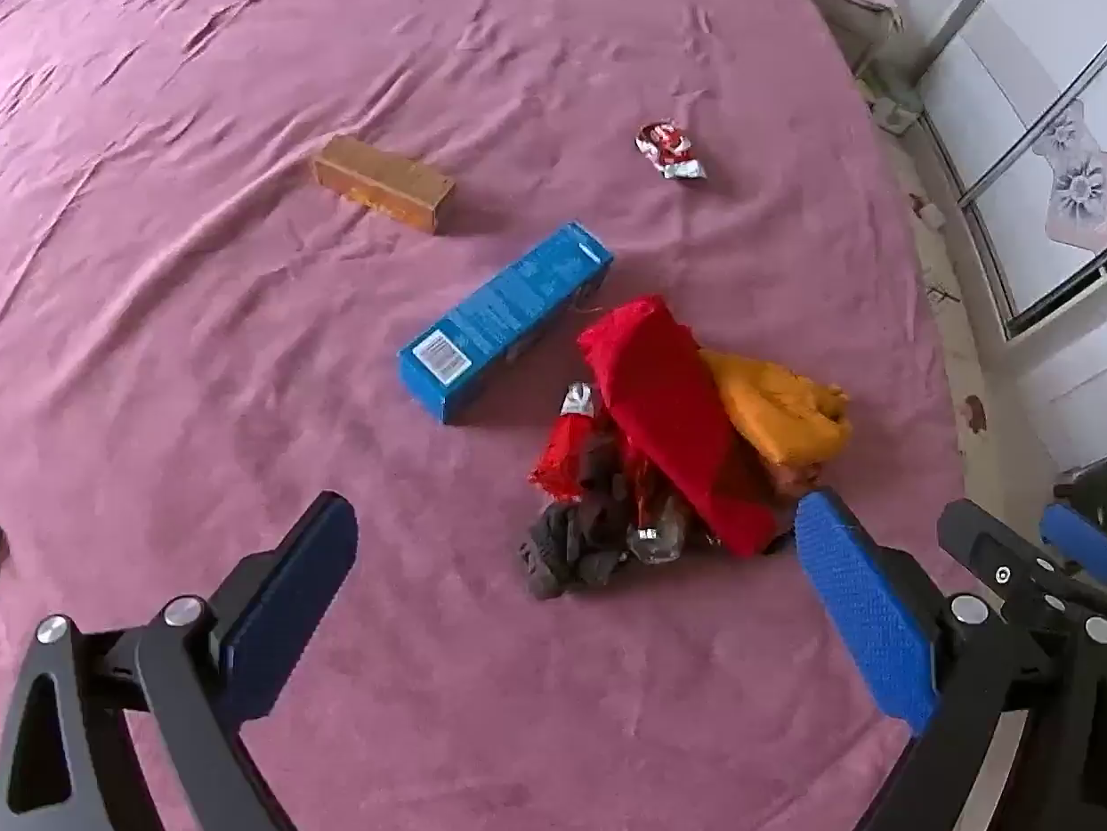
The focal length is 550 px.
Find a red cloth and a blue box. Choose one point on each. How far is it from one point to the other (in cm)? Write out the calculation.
Red cloth: at (650, 372), depth ≈ 36.2 cm
Blue box: at (492, 324), depth ≈ 36.7 cm
Difference in the image plane ≈ 11.1 cm
Depth difference = 36.7 - 36.2 = 0.5 cm
Total distance = √(difference in the image plane² + depth difference²) = √(11.1² + 0.5²) = 11.1 cm
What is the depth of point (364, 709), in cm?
27.0
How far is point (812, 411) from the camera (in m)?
0.375
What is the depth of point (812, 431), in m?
0.360
